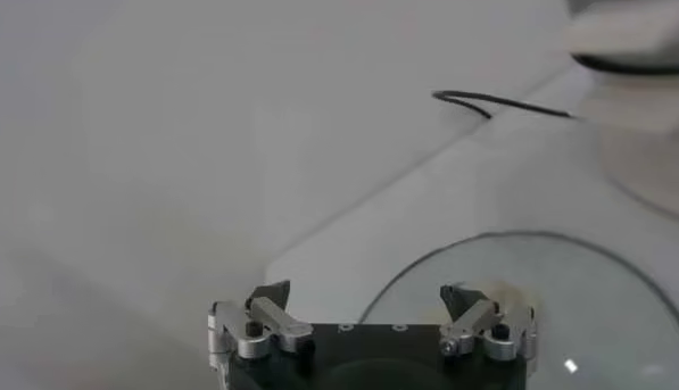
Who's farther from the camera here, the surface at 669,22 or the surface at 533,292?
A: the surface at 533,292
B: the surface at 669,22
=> A
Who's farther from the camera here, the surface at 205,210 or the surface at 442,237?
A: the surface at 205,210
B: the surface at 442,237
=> A
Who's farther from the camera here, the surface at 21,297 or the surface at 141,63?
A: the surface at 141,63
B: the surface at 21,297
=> B
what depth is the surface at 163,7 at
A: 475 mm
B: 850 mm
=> A
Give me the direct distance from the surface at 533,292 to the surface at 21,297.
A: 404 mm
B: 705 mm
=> B
